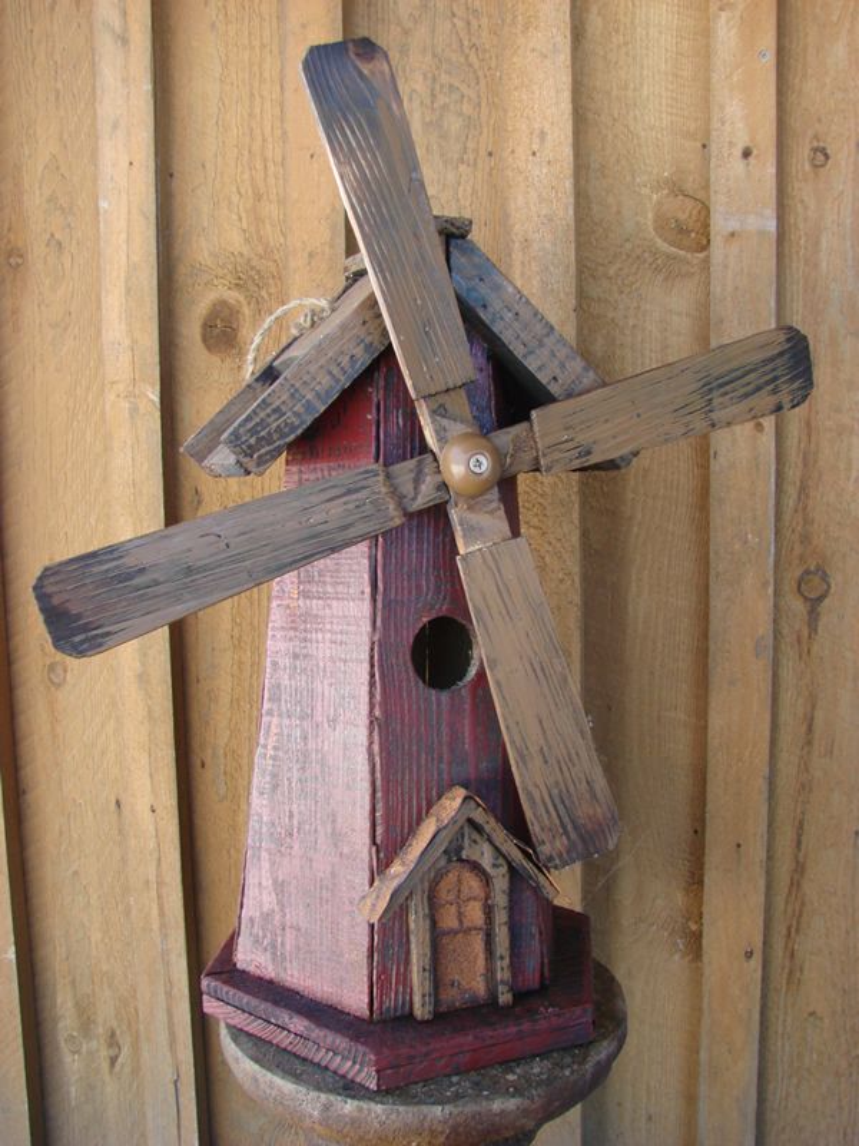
Compute the real length of the birdhouse side panel at (317,754). (Unit: cm) Just the number.

33

what length is the wooden birdhouse at (408,628)
(Unit: cm) Just the number.

53

Report the depth value at the birdhouse side panel at (317,754). (Unit: cm) Just the number.

69

